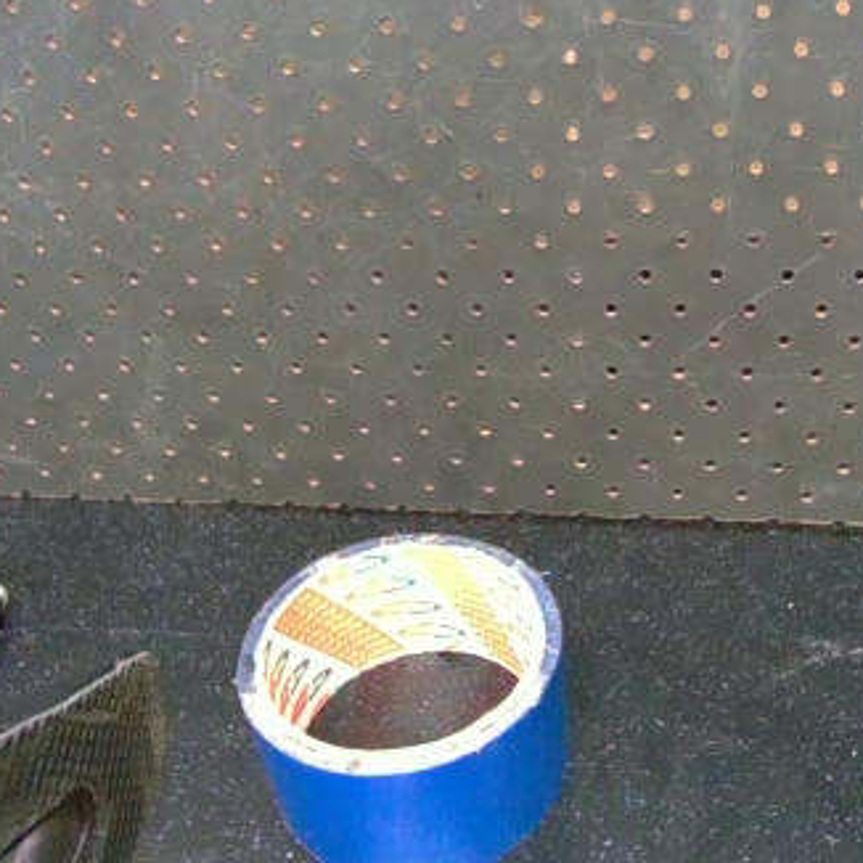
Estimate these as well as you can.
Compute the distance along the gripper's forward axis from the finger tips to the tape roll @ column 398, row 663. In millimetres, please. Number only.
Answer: 149
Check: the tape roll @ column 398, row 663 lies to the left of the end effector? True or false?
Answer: true
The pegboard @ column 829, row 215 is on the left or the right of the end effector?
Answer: right
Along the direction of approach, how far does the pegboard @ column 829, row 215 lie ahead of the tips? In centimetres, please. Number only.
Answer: 22.8
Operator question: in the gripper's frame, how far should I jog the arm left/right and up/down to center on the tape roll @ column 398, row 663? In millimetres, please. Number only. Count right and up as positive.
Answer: (-59, -153)
